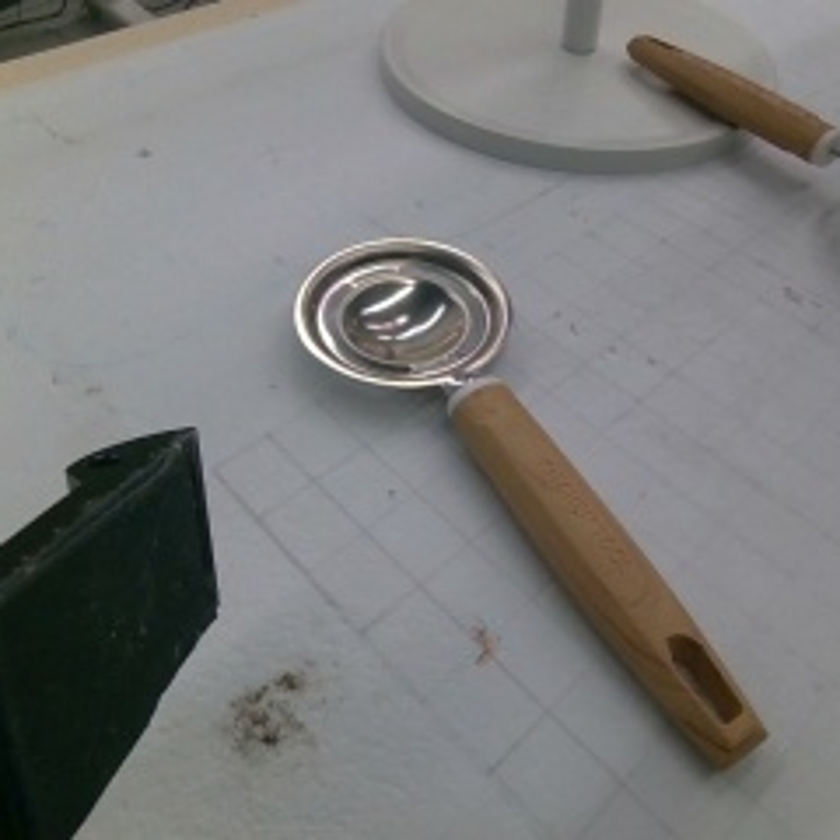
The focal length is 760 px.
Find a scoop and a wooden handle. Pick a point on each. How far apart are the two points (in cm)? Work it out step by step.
Scoop: at (400, 302), depth ≈ 26.2 cm
Wooden handle: at (596, 561), depth ≈ 19.6 cm
Offset across the image ≈ 9.7 cm
Depth offset = 26.2 - 19.6 = 6.6 cm
Total distance = sqrt(offset across the image^2 + depth offset^2) = sqrt(9.7^2 + 6.6^2) = 11.7 cm
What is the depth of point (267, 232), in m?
0.303
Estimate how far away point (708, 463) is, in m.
0.241
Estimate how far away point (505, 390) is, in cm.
23.2
